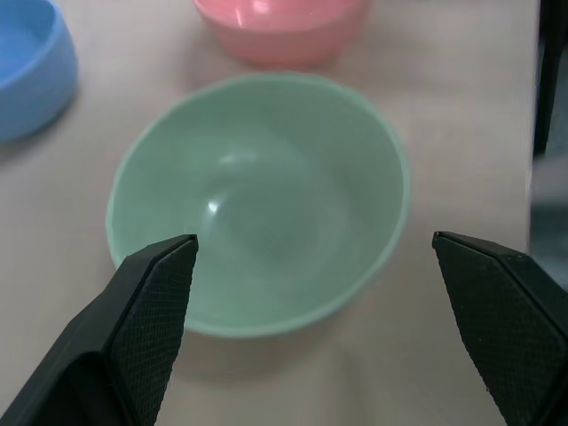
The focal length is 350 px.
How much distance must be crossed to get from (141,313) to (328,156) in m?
0.15

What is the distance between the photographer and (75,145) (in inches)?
9.57

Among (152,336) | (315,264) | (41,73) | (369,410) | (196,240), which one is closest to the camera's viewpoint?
(152,336)

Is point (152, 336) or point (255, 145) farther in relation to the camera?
point (255, 145)

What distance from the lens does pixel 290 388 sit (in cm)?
15.1

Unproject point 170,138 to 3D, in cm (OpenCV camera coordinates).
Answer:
(-6.1, -4.2, 19.0)

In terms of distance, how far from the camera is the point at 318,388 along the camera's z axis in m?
0.15

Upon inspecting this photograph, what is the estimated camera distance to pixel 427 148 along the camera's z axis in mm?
203

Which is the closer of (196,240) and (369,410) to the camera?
(196,240)

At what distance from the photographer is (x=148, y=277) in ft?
0.23

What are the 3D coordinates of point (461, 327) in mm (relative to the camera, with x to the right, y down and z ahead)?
(45, 29, 88)

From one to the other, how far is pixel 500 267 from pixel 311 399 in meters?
0.11

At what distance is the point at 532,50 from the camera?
230mm

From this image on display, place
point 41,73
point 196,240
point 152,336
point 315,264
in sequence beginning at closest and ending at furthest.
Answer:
1. point 152,336
2. point 196,240
3. point 315,264
4. point 41,73

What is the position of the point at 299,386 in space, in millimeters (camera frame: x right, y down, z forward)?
(7, 75, 151)

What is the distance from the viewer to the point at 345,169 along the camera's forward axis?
191 mm

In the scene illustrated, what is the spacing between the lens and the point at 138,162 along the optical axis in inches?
6.96

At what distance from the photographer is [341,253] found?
7.02 inches

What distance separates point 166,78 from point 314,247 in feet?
0.58

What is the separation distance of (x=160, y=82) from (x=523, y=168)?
0.25 meters

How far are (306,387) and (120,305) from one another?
112mm

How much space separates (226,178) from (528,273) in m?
0.17

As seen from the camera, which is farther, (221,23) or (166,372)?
(221,23)
